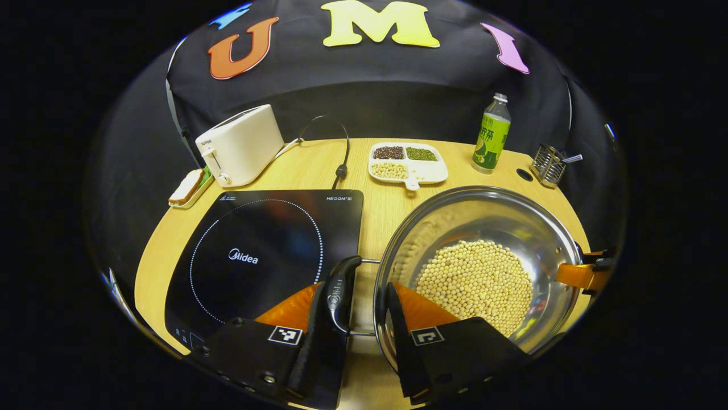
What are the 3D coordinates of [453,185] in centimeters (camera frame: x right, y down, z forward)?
(16.5, -4.7, 29.5)

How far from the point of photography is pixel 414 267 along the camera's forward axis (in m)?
0.180

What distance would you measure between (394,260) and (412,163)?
257 millimetres

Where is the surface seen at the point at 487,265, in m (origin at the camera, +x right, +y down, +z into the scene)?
(0.155, 0.080, 0.176)

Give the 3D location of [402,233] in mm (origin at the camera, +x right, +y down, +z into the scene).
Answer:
(37, 26, 159)

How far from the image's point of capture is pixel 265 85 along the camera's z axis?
382mm

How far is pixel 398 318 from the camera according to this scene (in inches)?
3.29

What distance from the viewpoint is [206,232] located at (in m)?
0.196

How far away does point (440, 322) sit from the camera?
7.3 centimetres

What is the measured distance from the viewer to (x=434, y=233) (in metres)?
0.193

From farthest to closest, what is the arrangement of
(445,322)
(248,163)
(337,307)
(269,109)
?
(269,109) → (248,163) → (337,307) → (445,322)

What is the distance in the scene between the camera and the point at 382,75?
0.378 metres

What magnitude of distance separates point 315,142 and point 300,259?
0.430 metres

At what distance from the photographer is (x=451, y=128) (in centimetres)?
49.2

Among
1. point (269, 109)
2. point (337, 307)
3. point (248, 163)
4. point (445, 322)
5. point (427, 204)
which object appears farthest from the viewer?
point (269, 109)

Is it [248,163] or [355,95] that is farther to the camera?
[355,95]

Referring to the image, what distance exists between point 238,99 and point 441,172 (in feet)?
2.203

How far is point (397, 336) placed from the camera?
0.068 meters

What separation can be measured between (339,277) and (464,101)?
0.622 metres

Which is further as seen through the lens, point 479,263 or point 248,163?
point 248,163

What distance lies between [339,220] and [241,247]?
0.128 m

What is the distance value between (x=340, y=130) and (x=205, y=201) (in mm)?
456
